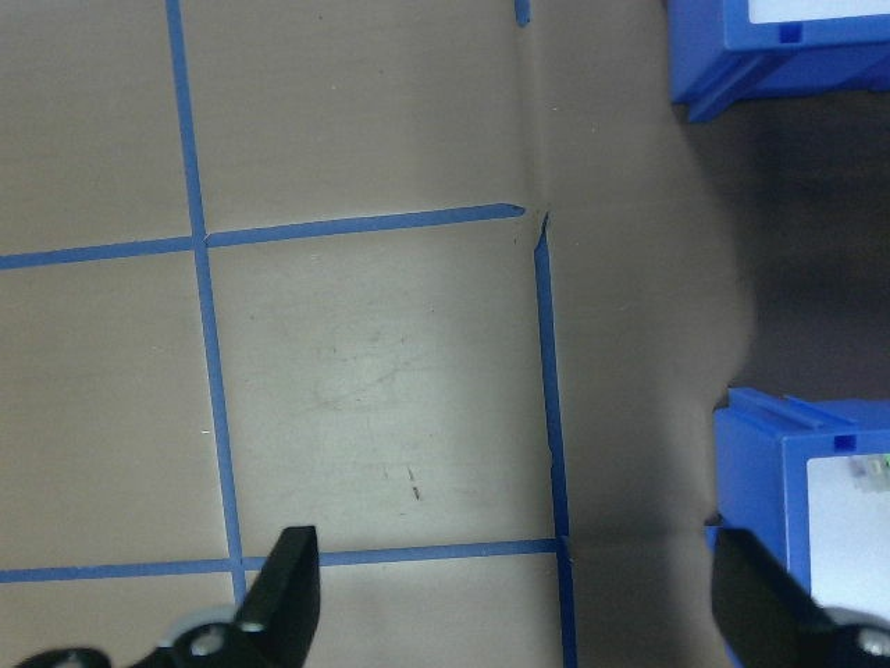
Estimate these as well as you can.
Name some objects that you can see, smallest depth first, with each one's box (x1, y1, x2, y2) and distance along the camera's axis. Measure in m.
- blue plastic bin: [715, 388, 890, 598], 0.341 m
- blue plastic bin: [668, 0, 890, 121], 0.343 m

